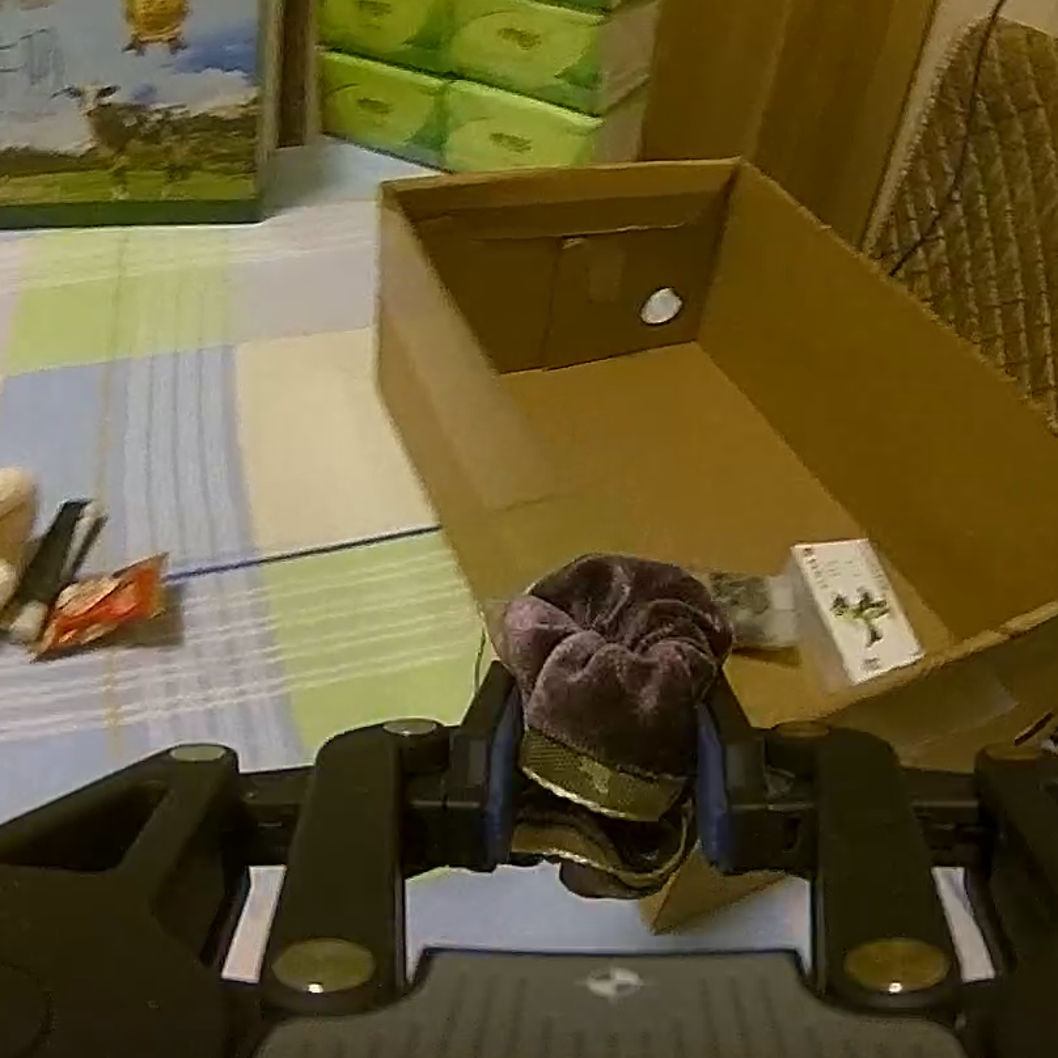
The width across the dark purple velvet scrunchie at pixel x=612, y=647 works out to 0.033 m.
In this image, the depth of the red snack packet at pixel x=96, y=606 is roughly 0.372 m.
